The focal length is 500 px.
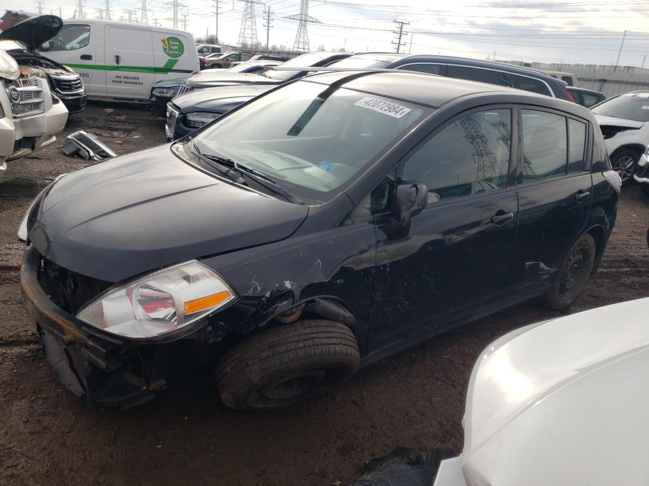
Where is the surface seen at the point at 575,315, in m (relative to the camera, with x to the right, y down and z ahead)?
(1.04, 0.30, 2.10)

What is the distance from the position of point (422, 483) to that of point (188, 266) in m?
1.23

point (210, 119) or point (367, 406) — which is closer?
point (367, 406)

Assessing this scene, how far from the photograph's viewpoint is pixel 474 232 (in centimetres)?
286

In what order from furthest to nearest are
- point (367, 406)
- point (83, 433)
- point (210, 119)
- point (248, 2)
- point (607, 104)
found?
point (248, 2) > point (607, 104) > point (210, 119) > point (367, 406) > point (83, 433)

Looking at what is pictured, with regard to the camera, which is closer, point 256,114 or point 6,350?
point 6,350

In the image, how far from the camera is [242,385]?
2.15m

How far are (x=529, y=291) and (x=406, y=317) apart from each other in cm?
129

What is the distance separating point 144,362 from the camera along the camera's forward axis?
207cm

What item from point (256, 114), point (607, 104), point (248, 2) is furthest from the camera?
point (248, 2)

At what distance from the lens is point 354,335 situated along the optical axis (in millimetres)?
2543

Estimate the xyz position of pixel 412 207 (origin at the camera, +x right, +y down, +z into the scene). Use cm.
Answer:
(42, -17, 241)

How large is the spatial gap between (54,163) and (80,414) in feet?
17.7

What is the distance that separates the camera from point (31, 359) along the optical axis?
8.94 feet

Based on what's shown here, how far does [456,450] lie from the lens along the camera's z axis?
257 centimetres

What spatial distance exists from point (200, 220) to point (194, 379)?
2.46 ft

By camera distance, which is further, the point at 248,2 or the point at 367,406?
the point at 248,2

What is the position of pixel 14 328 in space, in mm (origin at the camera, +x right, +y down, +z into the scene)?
(-1817, 501, 2955)

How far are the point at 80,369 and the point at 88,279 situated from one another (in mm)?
380

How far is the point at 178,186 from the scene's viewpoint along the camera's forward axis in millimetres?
2535

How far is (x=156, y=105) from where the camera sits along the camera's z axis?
9.67 m

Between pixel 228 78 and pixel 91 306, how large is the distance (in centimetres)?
715

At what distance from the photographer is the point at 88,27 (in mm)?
11226
